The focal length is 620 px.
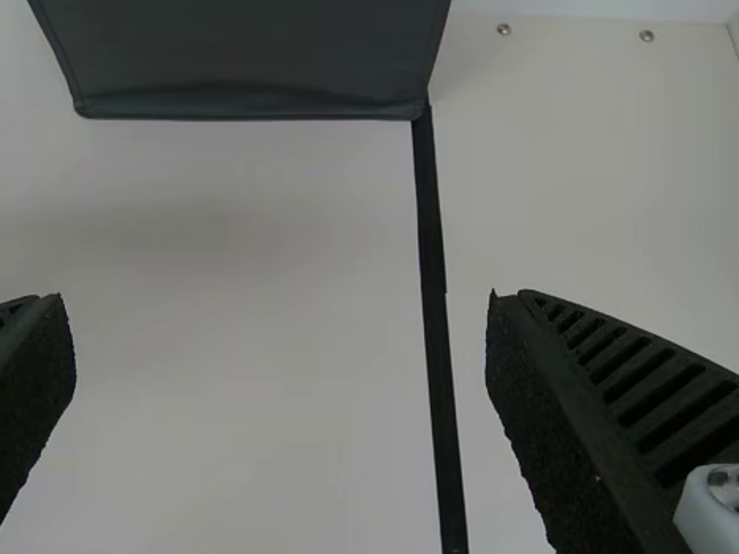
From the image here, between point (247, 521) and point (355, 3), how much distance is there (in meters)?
0.349

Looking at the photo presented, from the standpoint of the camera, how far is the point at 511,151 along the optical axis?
0.537 meters

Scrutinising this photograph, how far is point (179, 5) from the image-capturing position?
40.5cm

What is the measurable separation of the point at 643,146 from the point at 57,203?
0.493 m

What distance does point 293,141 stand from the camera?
0.517 meters

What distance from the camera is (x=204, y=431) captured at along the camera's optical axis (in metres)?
0.413

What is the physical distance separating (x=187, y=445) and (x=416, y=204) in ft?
0.828

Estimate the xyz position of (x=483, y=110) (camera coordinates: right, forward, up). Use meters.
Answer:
(0.099, 0.552, 0.147)

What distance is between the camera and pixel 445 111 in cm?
54.7

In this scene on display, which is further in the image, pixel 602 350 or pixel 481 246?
pixel 481 246

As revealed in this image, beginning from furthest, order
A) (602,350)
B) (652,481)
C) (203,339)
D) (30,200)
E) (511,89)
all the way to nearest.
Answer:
(511,89) > (30,200) > (203,339) > (602,350) > (652,481)

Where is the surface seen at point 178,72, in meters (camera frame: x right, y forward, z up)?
(-0.147, 0.466, 0.158)

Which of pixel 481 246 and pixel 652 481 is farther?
pixel 481 246

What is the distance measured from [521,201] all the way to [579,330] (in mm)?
430

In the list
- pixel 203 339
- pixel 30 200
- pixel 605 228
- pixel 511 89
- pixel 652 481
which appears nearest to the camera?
pixel 652 481

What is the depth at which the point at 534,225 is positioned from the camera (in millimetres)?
509

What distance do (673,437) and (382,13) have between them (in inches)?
16.01

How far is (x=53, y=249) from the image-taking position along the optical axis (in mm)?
454

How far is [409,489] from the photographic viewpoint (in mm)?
413

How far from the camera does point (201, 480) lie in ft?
1.311

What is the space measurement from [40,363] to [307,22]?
0.383 meters

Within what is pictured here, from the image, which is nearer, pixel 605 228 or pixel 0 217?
pixel 0 217

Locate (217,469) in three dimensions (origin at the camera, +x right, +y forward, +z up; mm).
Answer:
(-100, 404, -126)
